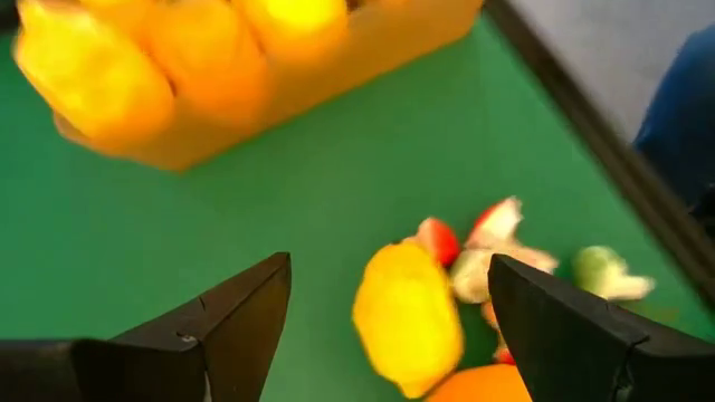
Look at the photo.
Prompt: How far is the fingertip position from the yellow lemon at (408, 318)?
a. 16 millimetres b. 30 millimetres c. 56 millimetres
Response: c

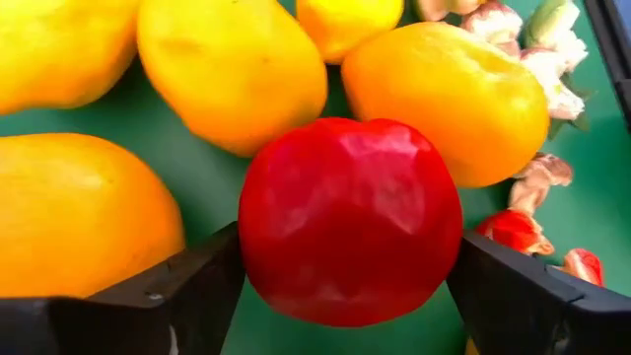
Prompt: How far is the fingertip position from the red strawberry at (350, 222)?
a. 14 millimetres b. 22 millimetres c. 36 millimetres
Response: c

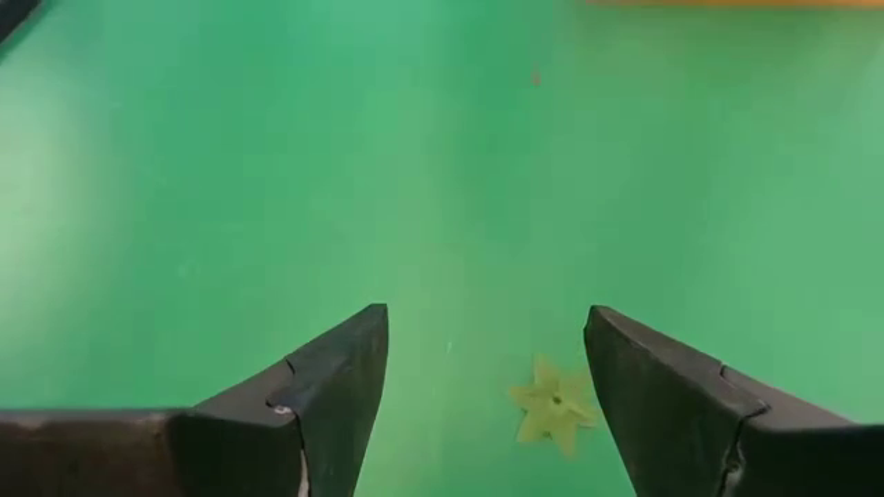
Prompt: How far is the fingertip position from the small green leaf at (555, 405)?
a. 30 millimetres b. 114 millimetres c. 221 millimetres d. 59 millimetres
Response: b

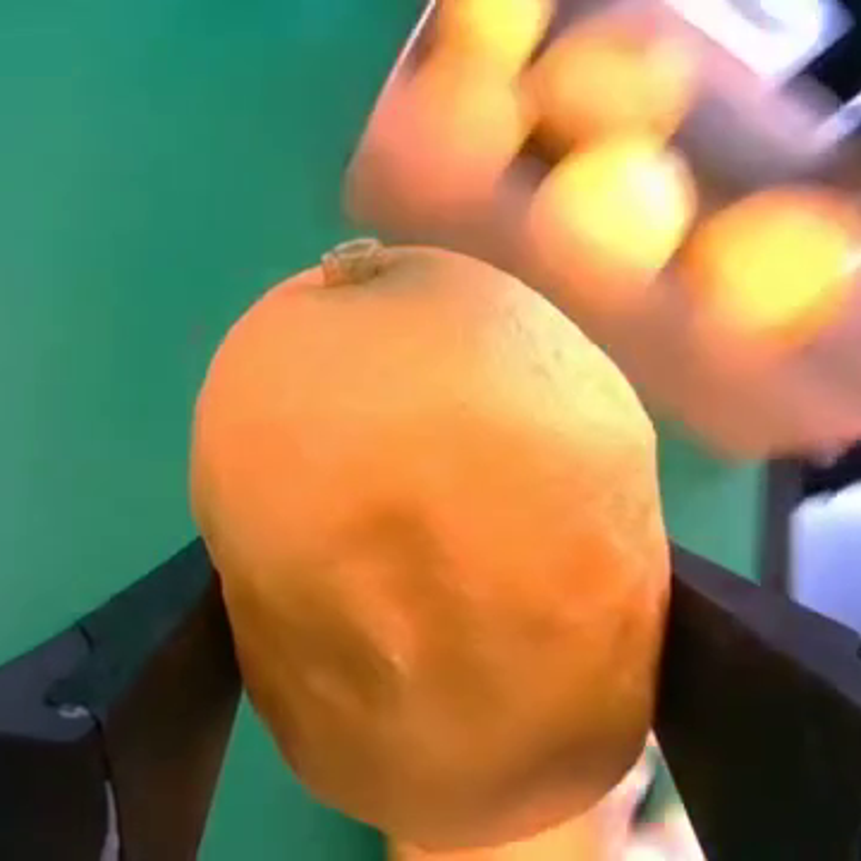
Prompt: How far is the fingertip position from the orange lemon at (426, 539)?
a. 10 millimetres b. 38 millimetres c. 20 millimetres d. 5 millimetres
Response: b

